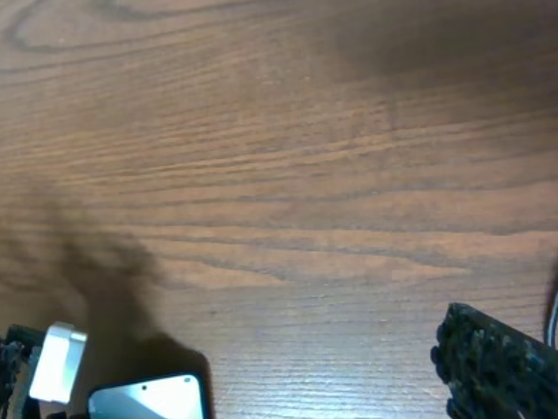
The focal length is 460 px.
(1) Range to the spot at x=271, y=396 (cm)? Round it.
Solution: 30 centimeters
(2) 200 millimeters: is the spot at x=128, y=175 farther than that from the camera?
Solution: yes
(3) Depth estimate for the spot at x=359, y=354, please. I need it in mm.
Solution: 295 millimeters
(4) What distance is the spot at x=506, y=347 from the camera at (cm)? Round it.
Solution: 8 centimeters
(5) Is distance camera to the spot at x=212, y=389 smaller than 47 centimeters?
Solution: yes
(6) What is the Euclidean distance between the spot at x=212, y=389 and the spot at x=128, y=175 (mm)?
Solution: 171 millimeters
